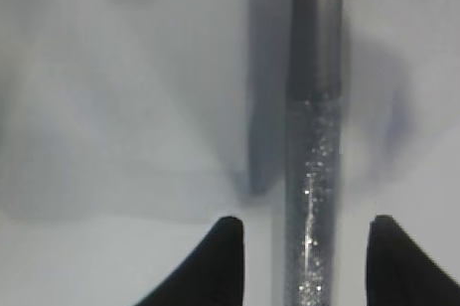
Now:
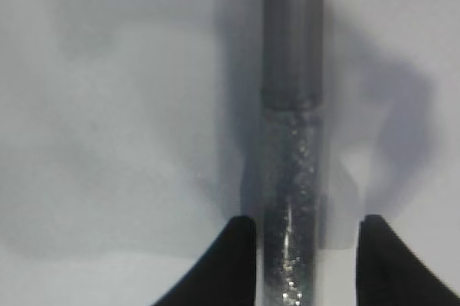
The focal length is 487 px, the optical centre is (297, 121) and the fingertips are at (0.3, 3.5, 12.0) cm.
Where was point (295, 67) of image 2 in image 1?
[316, 64]
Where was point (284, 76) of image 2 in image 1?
[306, 73]
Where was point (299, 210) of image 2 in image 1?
[317, 192]
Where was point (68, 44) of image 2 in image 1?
[116, 43]
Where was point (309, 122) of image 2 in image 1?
[328, 112]
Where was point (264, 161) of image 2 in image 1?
[289, 142]
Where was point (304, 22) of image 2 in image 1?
[326, 24]
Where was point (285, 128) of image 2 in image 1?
[306, 116]
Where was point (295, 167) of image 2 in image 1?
[315, 152]
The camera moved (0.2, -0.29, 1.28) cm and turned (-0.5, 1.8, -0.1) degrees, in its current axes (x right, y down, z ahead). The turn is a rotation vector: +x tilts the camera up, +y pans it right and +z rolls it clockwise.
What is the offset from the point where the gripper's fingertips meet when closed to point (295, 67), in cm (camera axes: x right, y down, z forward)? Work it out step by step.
In image 1: (316, 64)
Lens distortion: small
With the camera's turn undone = (316, 64) rotated by (0.5, -1.8, 0.1) degrees = (301, 60)
Shift in y = 60 - 67 = -7 px, too small to triangulate
Estimated depth ≈ 10.0 cm
Right of the camera = (x - centre x) * depth / focal length = (295 - 297) * 10.0 / 487 = 0.0 cm
Down from the camera = (y - centre y) * depth / focal length = (67 - 121) * 10.0 / 487 = -1.1 cm
Offset = (right, down, depth) - fingertips = (0.0, -1.1, 10.0) - (0.3, 3.5, 12.0) = (-0.3, -4.6, -2.0) cm
Between the fingers? no
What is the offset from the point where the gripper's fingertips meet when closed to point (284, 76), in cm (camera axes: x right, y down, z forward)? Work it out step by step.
In image 1: (306, 73)
Lens distortion: small
With the camera's turn undone = (306, 73) rotated by (0.5, -1.8, 0.1) degrees = (291, 69)
Shift in x = 291 - 284 = 7 px, too small to triangulate
Estimated depth ≈ 10.0 cm
Right of the camera = (x - centre x) * depth / focal length = (284 - 297) * 10.0 / 487 = -0.3 cm
Down from the camera = (y - centre y) * depth / focal length = (76 - 121) * 10.0 / 487 = -0.9 cm
Offset = (right, down, depth) - fingertips = (-0.3, -0.9, 10.0) - (0.3, 3.5, 12.0) = (-0.6, -4.4, -2.0) cm
Between the fingers? no
